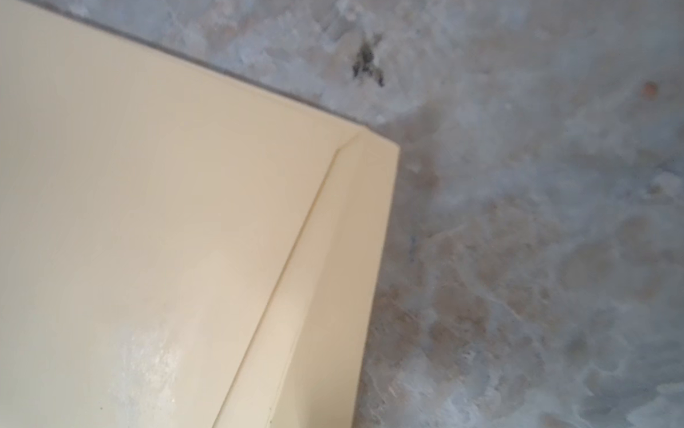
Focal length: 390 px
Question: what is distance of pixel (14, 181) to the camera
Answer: That's 11.6 centimetres.

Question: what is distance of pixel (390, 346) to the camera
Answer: That's 11.3 centimetres.

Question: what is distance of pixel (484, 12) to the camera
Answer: That's 10.0 centimetres.

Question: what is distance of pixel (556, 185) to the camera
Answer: That's 10.4 centimetres.

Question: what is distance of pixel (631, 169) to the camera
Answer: That's 10.2 centimetres.

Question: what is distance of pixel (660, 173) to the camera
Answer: That's 10.1 centimetres.

